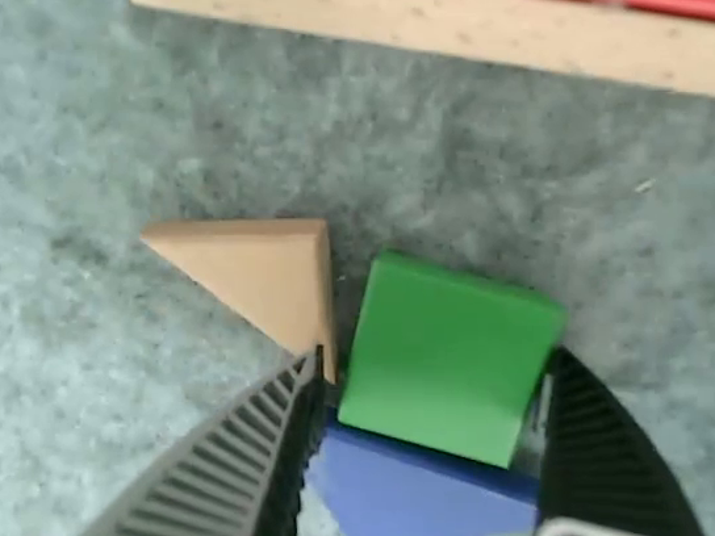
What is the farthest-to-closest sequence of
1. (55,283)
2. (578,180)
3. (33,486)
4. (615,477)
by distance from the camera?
(33,486)
(55,283)
(578,180)
(615,477)

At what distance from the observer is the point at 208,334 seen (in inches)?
5.01

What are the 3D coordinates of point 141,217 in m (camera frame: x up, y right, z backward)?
(0.010, -0.043, -0.121)

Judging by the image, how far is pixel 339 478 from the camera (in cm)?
12.3

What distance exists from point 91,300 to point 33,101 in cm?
4.1

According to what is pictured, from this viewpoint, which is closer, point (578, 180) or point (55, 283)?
point (578, 180)

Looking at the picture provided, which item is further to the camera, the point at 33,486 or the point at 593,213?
the point at 33,486

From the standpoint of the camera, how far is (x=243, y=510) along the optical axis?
82mm

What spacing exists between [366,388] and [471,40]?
0.211 ft

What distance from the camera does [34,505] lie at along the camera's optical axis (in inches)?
5.99

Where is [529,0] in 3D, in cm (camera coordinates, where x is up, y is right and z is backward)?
(4.0, 2.6, -9.0)

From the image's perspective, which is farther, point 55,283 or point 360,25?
point 55,283

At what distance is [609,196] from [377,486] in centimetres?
7.3

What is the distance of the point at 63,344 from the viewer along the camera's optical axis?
0.441 feet

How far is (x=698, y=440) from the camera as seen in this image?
11.8 cm

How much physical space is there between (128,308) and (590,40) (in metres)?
0.102

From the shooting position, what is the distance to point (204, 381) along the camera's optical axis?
13.1 centimetres

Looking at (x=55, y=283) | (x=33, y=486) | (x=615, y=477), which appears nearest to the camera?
(x=615, y=477)

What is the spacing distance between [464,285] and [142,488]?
0.060 m

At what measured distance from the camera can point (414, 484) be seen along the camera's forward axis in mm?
120

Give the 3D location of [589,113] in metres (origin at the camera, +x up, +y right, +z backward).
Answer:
(0.027, 0.040, -0.102)

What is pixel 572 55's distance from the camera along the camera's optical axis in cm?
9.1
